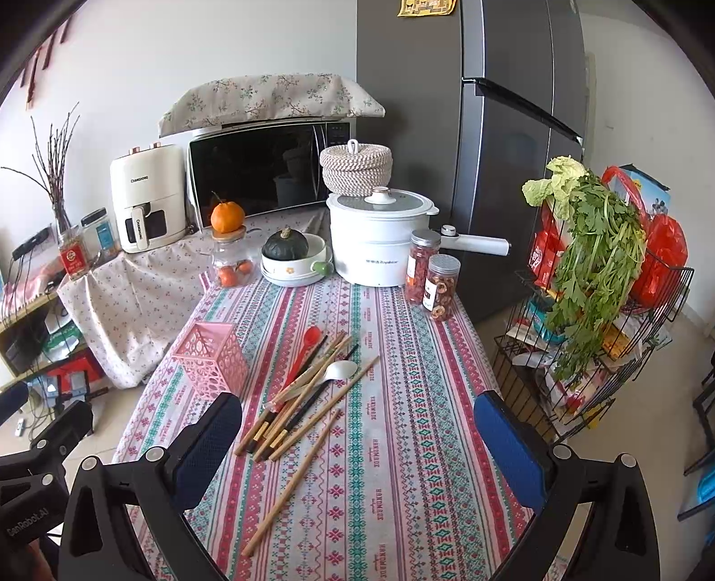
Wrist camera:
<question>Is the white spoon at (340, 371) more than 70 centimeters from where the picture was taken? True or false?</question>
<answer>False.</answer>
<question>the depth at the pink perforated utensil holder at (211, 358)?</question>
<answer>30.4 centimeters.</answer>
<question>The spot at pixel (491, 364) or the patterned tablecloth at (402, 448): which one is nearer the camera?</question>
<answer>The patterned tablecloth at (402, 448).</answer>
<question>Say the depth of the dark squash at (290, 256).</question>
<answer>58.3 centimeters.</answer>
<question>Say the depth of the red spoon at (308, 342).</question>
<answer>46.6 centimeters.</answer>
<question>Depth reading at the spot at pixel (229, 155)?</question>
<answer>58.5 centimeters.</answer>
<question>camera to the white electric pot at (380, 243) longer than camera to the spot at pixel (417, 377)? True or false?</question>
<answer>True.</answer>
